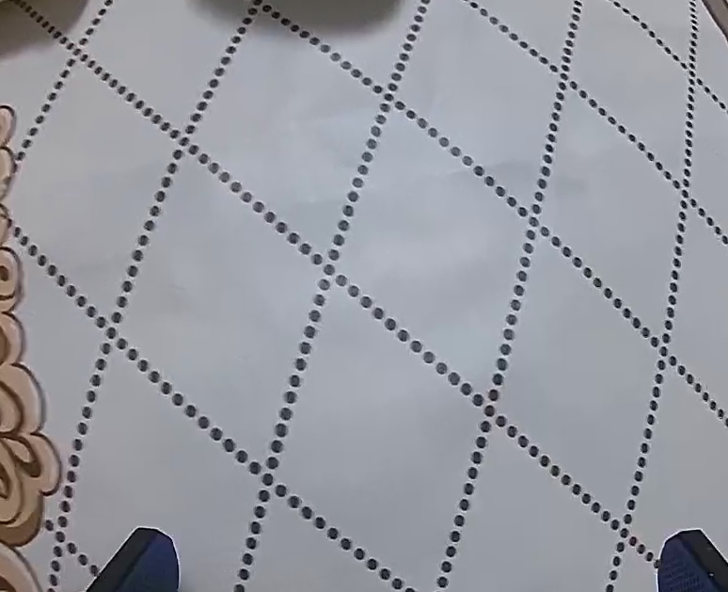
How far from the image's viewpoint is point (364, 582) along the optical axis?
0.500 feet

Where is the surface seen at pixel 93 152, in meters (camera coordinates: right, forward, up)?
(-0.089, 0.172, 0.049)

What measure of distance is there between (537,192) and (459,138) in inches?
1.23

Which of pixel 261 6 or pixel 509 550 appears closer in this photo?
pixel 509 550

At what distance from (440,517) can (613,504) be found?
5.8 cm

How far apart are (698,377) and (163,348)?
0.177 m

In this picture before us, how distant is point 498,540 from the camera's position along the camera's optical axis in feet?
0.522

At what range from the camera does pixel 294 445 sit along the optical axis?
0.523 feet

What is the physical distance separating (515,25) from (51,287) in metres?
0.186

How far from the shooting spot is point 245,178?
0.175 meters

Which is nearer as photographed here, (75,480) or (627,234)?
(75,480)

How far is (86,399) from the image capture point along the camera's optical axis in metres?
0.155

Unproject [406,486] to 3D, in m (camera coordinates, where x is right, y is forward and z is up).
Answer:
(0.012, 0.160, -0.054)

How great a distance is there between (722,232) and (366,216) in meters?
0.137

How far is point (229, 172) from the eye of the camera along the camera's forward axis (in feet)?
0.575

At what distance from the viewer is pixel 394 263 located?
0.174 m

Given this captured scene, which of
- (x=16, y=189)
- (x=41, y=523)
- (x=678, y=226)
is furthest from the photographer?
(x=678, y=226)

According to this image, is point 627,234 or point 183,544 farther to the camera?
point 627,234

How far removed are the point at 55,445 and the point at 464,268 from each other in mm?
136

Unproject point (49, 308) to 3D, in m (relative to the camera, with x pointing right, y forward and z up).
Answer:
(-0.097, 0.160, -0.001)

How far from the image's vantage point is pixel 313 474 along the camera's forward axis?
0.158 m

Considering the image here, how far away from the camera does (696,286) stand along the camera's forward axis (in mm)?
185

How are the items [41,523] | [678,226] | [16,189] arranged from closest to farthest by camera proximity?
1. [41,523]
2. [16,189]
3. [678,226]
